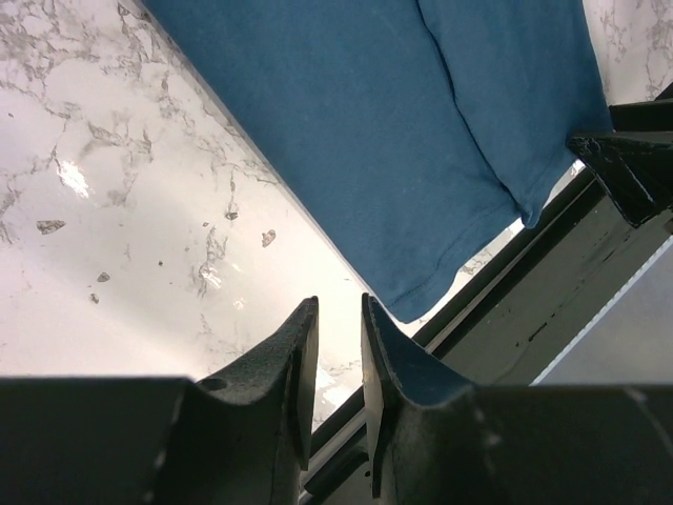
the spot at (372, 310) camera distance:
12.5 cm
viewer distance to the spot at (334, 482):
32.4 cm
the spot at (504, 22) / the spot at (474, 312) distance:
20.8 cm
